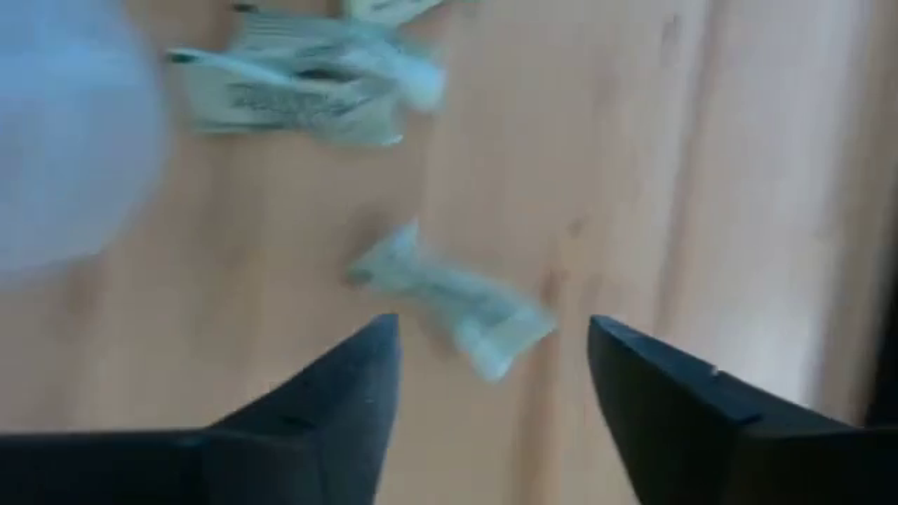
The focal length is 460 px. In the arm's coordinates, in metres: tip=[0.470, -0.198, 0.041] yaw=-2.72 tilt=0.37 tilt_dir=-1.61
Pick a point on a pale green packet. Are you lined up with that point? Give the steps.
Pale green packet: pixel (494, 320)
Going straight down, the gripper lands at: (469, 307)
Gap right in the picture ~ 0.008 m
Gap up in the picture ~ -0.005 m
Picture right, in the arm's axes = (cos(yaw), sin(yaw)) = (cos(-2.72), sin(-2.72)) = (-0.912, -0.409)
Picture up, in the arm's axes = (-sin(yaw), cos(yaw)) = (0.409, -0.912)
Move = gap right * picture right + gap up * picture up = 0.008 * (-0.912, -0.409) + (-0.005) * (0.409, -0.912) = (-0.009, 0.001) m
Target = tip + move = (0.470, -0.198) + (-0.009, 0.001) = (0.461, -0.197) m
Length of the move = sqrt((-0.009)**2 + 0.001**2) = 0.009 m
Lined up (within 0.02 m)? 0.009 < 0.02, so yes
